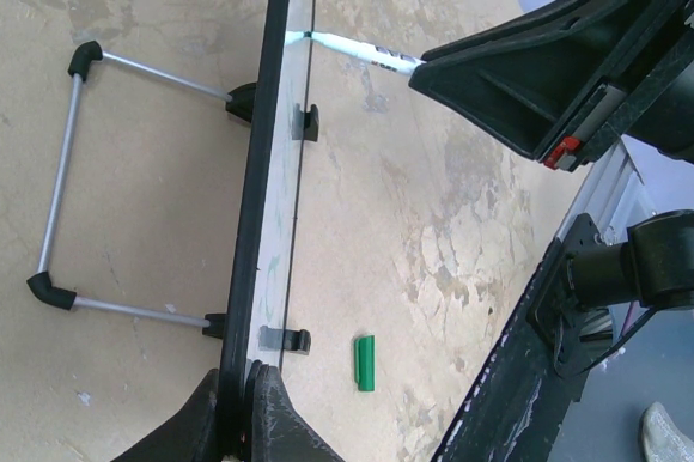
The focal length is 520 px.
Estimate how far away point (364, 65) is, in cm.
45.1
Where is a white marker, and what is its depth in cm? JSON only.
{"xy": [393, 60], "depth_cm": 28.8}
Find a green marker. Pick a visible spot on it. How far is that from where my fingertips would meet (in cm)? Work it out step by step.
Where the fingertips would meet: at (245, 379), depth ≈ 14.8 cm
Green marker: at (364, 344), depth ≈ 38.4 cm
Forward = object depth − fingertip depth = 38.4 − 14.8 = 23.6 cm
Right of the fingertips ≈ 7.6 cm
Down from the fingertips ≈ 1.4 cm
Total distance = √(forward² + right² + down²) = √(23.6² + 7.6² + 1.4²) = 24.8 cm
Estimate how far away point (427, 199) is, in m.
0.466
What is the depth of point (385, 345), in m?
0.404
